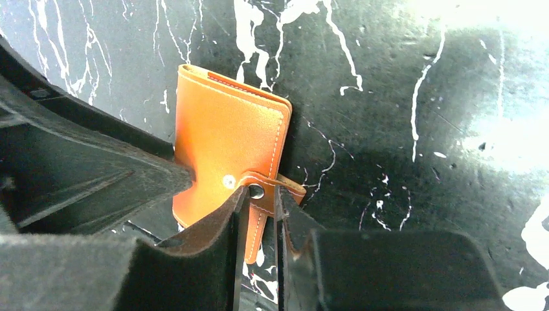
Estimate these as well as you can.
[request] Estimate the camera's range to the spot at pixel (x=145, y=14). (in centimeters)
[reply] Roughly 18.0 cm.
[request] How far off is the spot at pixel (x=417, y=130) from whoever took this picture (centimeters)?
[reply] 11.9 cm from the camera.
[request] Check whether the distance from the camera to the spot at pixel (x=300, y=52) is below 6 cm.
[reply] No.
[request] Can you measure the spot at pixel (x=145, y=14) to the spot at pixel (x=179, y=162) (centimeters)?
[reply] Just about 9.8 cm.
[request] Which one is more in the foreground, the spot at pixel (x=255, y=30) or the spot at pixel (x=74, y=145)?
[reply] Closer: the spot at pixel (x=74, y=145)
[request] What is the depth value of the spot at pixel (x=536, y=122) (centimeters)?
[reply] I'd estimate 9.8 cm.
